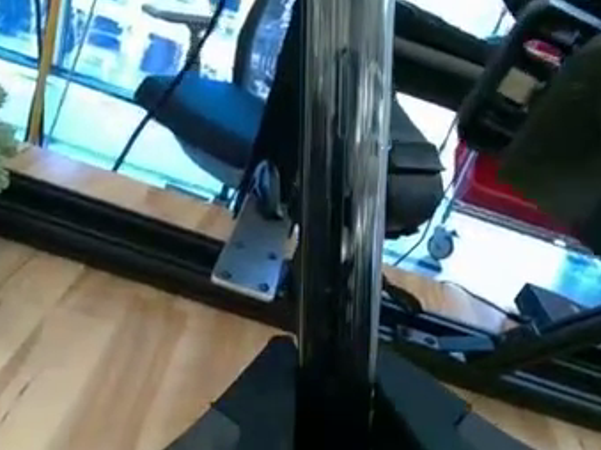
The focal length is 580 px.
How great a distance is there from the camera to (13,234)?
0.43 m

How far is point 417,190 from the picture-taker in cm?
39.1

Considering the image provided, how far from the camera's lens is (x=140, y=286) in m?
0.43

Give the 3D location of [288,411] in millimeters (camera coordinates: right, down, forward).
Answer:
(-2, 24, 72)

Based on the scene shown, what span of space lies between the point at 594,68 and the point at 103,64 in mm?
2807

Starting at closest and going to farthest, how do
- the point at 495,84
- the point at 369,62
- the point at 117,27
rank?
the point at 369,62 < the point at 495,84 < the point at 117,27

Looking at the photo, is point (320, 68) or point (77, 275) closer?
point (320, 68)

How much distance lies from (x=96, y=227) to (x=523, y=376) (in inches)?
14.25

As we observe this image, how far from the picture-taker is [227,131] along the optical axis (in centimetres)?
165.4

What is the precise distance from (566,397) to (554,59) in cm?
34.9

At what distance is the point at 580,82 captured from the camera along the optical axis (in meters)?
0.19

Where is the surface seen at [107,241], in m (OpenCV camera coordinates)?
(-0.150, 0.013, 0.438)

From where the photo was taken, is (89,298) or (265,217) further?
(265,217)

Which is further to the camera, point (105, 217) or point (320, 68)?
point (105, 217)

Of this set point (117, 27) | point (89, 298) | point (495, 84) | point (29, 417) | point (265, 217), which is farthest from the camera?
point (117, 27)

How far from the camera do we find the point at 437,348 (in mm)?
445

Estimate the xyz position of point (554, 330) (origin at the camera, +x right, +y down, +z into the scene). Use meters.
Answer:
(0.190, 0.080, 0.435)

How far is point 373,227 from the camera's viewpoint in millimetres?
81

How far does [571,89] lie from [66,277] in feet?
1.14

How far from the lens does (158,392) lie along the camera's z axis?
338 mm

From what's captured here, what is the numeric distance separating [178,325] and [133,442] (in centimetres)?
11.5

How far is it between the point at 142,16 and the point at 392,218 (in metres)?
2.54

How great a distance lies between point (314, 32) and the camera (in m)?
0.08
